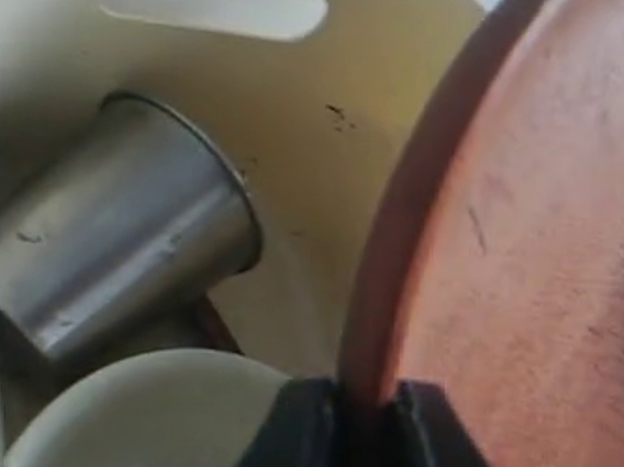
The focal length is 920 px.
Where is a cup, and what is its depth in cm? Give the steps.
Pixel: (122, 228)
Endpoints: (62, 161), (152, 315)
Size in the image = sqrt((152 - 62)^2 + (315 - 161)^2) = 178 px
Real size: about 5.6 cm
Distance from the camera = focal length * real size / size in the image = 920 * 5.6 / 178 = 28.9 cm
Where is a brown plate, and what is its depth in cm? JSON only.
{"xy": [606, 208], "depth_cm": 16.5}
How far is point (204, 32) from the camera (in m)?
0.313
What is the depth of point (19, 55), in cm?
28.0
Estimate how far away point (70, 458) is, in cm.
28.1
